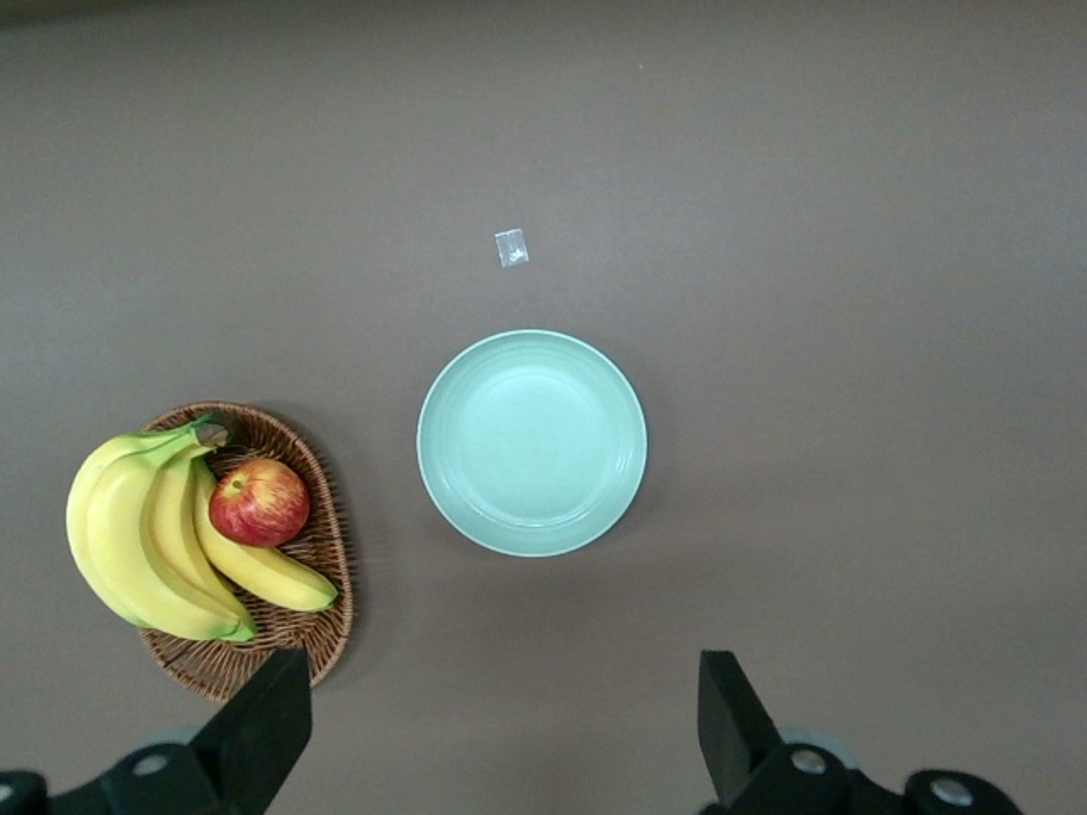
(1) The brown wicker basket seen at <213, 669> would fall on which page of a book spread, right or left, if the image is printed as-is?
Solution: left
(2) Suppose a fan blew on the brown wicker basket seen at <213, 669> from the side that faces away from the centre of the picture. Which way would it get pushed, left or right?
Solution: right
